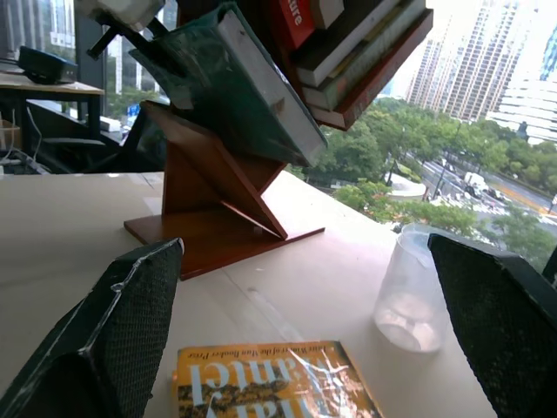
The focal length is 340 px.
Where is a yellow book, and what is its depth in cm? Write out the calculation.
Pixel: (289, 379)
Edge pixels: (176, 379), (360, 379)
Apparent span = 360 - 176 = 184 px
Actual span ≈ 15.2 cm
Distance from the camera = focal length * actual span / apparent span = 340 * 15.2 / 184 = 28.1 cm
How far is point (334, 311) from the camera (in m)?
0.404
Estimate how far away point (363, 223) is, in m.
0.710
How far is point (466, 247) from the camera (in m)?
0.082
